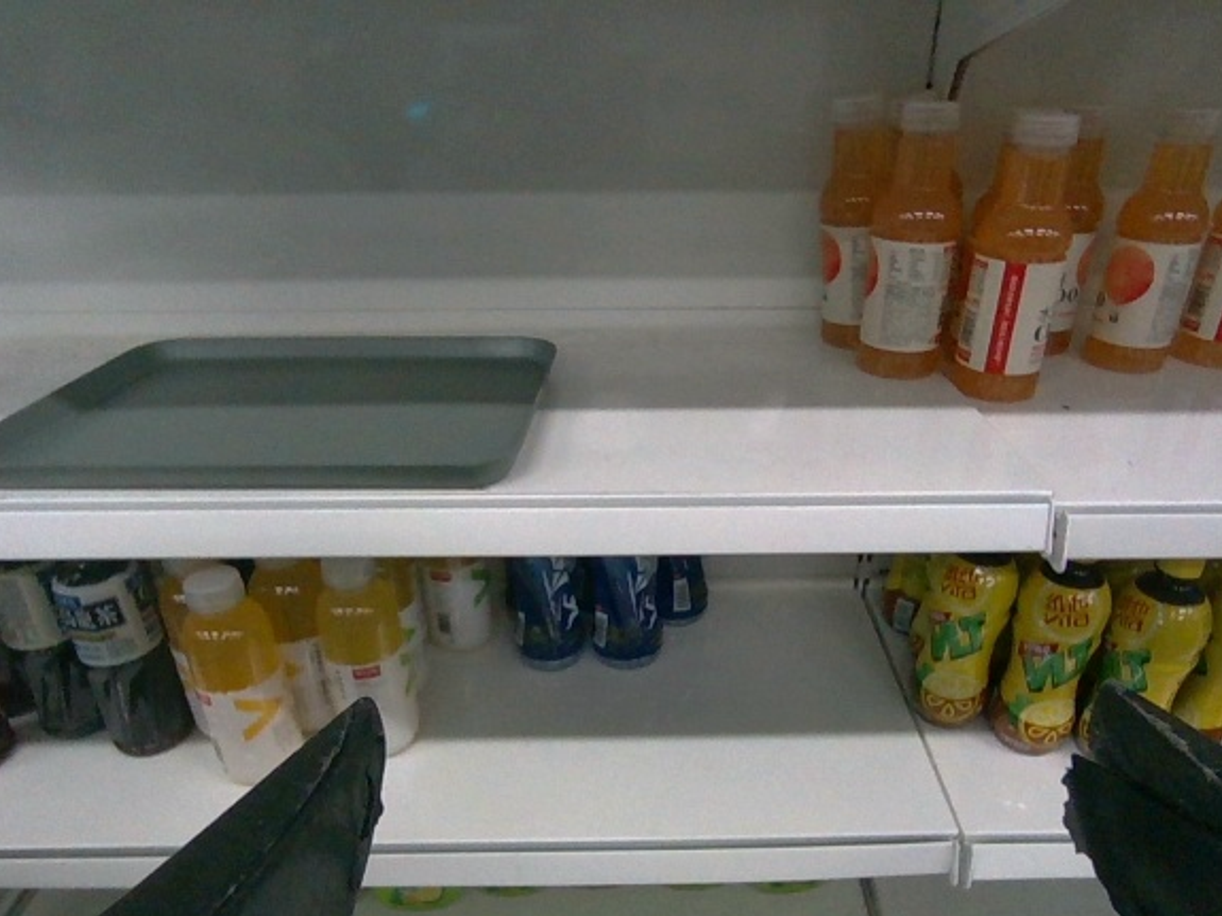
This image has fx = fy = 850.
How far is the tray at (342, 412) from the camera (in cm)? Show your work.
Actual size ≈ 34.6 cm
Endpoints: (20, 412), (532, 412)
Apparent size = 532 − 20 = 512 px
Distance = focal length × actual size / apparent size = 850 × 34.6 / 512 = 57.4 cm
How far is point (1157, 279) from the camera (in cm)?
65.9
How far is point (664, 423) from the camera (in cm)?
59.9
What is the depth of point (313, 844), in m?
0.079
